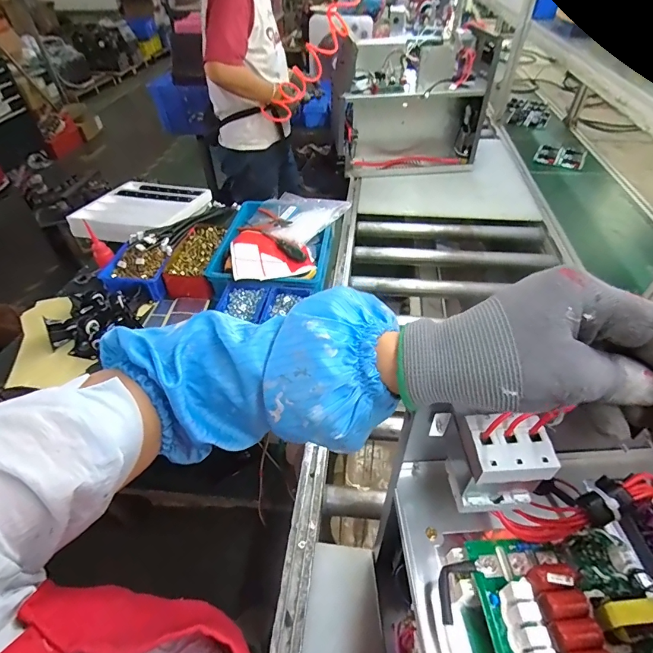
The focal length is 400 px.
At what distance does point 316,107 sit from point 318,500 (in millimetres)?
1661

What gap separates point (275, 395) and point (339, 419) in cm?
4.1

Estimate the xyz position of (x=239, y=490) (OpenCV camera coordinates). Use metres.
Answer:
(-0.247, 0.466, 1.123)

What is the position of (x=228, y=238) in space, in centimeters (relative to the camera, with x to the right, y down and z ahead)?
(-26.3, -23.6, 105.8)

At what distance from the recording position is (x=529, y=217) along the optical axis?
1327mm

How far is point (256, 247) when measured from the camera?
101.2 cm

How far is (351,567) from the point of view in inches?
22.77

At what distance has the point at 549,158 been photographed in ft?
5.29

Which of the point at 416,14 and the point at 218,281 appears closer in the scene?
the point at 218,281

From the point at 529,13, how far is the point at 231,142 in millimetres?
1372

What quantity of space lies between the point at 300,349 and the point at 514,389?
0.12 m

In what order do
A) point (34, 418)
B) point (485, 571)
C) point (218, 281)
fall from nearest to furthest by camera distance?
point (34, 418) → point (485, 571) → point (218, 281)

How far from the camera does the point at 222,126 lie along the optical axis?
57.62 inches

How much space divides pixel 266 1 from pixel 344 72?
32.4cm

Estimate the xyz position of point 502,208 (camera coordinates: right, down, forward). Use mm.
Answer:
(607, -406, 1365)

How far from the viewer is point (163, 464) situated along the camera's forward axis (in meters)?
1.10

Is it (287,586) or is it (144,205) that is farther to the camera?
(144,205)

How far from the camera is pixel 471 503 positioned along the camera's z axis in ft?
1.00

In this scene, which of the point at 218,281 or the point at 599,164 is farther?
the point at 599,164

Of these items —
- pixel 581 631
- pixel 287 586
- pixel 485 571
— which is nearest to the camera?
pixel 581 631

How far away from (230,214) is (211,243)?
0.598 ft

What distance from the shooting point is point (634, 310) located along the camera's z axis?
18.5cm

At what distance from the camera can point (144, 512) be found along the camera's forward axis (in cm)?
120.4
